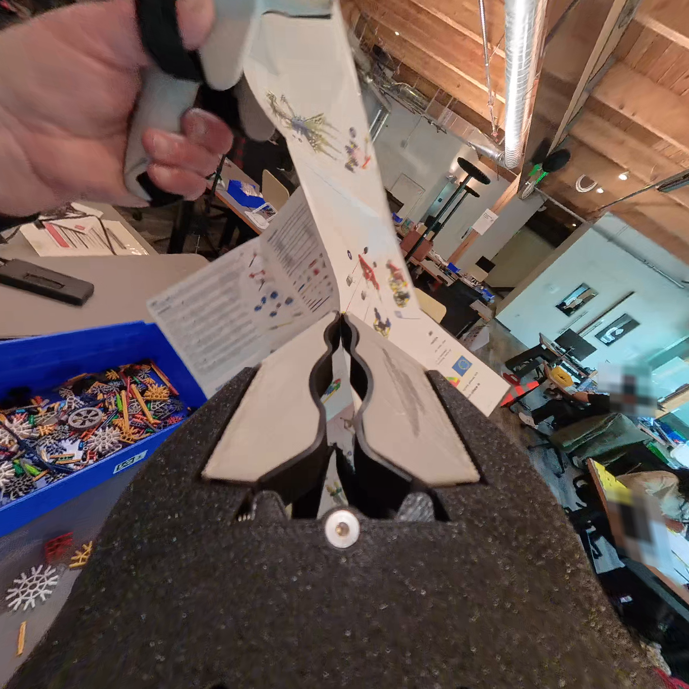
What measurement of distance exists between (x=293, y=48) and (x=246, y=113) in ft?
0.169

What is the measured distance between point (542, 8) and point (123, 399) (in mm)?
3253

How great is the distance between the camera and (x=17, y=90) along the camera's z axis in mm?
149

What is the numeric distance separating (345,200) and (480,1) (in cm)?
400.5

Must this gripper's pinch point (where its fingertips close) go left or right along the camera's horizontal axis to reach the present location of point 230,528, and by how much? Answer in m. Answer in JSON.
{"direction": "left", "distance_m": 0.021}

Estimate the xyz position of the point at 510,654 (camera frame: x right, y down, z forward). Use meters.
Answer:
(0.022, 0.041, 0.039)

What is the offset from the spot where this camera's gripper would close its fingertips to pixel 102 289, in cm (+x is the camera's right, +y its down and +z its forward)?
(-53.3, -10.5, 48.3)

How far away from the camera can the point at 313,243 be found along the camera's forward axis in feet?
0.963

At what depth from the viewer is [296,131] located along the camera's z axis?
0.183m

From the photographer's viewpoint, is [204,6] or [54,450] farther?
[54,450]

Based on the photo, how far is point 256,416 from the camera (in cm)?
7.8

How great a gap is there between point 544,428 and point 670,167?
381.4cm

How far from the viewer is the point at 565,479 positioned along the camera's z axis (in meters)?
3.427

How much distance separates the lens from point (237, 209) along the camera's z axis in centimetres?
215.8

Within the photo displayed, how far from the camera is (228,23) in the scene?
0.467 feet

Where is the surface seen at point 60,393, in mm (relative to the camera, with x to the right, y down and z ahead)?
(-445, 76, 452)

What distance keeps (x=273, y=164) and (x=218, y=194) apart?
1907mm

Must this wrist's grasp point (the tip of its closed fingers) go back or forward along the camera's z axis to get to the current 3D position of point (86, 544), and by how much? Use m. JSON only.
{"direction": "forward", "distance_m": 0.208}

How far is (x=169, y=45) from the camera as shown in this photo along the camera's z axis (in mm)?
144

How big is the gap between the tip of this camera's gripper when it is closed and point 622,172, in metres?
6.962

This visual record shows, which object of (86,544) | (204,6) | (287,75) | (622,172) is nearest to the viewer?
(204,6)

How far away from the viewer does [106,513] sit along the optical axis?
15.36 inches

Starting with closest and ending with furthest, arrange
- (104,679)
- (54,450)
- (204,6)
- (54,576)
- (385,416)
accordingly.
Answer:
1. (104,679)
2. (385,416)
3. (204,6)
4. (54,576)
5. (54,450)

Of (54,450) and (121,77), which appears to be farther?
(54,450)

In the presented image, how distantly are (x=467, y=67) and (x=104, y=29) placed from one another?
6.400 meters

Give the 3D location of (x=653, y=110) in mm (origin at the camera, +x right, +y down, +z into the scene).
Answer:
(3161, -2394, 2956)

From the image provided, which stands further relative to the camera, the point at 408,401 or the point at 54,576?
the point at 54,576
